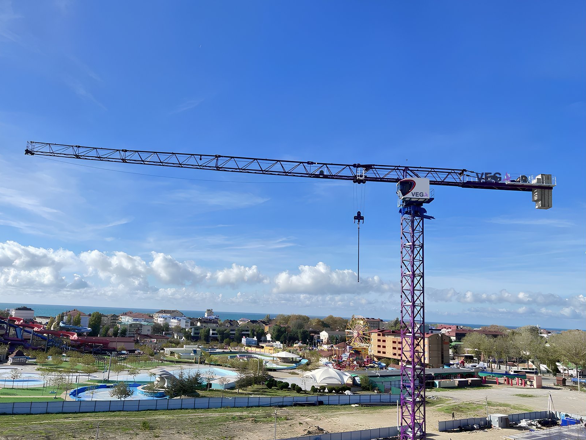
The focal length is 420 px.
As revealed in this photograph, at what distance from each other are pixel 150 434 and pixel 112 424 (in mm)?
4961

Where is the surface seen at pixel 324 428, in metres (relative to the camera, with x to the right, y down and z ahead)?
(3.25, 21.31, 42.66)

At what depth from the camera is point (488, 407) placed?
57257 millimetres

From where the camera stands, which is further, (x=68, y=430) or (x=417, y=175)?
(x=417, y=175)

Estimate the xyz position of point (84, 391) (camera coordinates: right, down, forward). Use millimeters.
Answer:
(-27619, 22732, 55152)

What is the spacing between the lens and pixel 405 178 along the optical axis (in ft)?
150

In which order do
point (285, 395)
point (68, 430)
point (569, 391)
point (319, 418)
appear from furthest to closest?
point (569, 391)
point (285, 395)
point (319, 418)
point (68, 430)

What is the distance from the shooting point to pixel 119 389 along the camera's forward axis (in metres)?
50.4

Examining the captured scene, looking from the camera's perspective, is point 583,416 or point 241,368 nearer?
point 583,416

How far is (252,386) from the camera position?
66188mm

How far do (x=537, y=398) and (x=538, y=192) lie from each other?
38233 mm

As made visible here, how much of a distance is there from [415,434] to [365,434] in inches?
195

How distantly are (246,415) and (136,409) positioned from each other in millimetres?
12247

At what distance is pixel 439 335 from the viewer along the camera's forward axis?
2973 inches

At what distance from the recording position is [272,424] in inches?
1684

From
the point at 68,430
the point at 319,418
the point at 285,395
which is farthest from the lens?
the point at 285,395

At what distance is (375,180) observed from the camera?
166 feet

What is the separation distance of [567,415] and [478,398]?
17273 millimetres

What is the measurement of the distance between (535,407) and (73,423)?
191 feet

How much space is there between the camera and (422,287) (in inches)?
1622

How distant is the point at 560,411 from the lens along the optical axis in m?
55.0

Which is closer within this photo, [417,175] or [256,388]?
[417,175]

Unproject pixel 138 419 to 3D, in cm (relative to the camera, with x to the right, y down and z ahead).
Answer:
(-1549, 2006, 4178)
